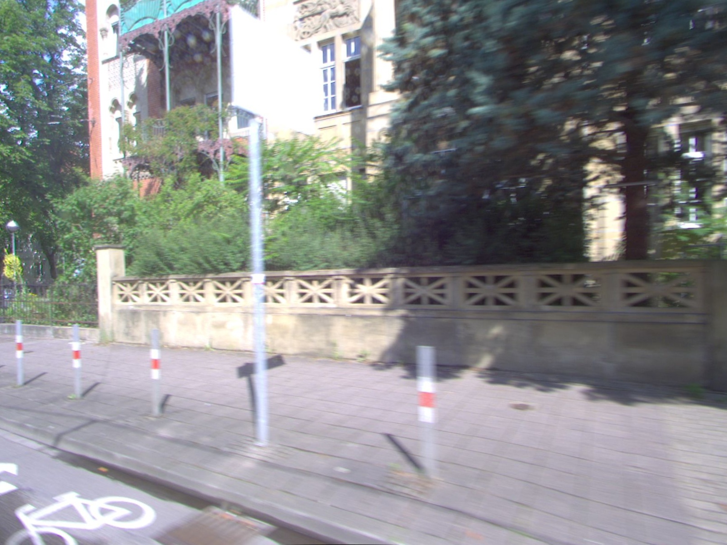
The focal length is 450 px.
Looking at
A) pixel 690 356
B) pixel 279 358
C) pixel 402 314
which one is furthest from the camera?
pixel 279 358

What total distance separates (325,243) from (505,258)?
319 centimetres

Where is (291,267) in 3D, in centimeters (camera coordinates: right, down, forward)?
(-128, -9, 784)

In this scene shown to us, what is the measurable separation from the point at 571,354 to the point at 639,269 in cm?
124

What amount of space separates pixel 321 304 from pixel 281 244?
1.82 meters

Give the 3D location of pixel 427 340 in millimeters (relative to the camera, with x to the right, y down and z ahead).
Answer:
(913, 938, 6428)

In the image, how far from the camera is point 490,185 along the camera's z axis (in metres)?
6.65

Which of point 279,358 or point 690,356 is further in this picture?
point 279,358

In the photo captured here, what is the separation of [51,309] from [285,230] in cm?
849

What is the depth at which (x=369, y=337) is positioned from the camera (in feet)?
22.4

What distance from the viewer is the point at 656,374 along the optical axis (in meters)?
5.31

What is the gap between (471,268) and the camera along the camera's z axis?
617 cm

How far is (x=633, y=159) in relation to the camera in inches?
242

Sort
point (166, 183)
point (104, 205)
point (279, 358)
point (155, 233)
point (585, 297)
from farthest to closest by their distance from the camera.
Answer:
point (166, 183), point (104, 205), point (155, 233), point (279, 358), point (585, 297)

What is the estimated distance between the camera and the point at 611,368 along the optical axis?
5.52 metres

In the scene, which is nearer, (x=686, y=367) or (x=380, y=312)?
(x=686, y=367)

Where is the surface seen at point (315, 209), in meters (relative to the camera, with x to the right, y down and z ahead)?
(-0.99, -1.22, 9.01)

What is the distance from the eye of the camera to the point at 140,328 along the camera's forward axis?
9021 millimetres

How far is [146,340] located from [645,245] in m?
8.83

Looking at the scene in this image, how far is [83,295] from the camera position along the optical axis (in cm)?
1058

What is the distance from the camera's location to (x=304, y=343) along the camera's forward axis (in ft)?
24.0

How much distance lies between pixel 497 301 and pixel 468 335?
80cm
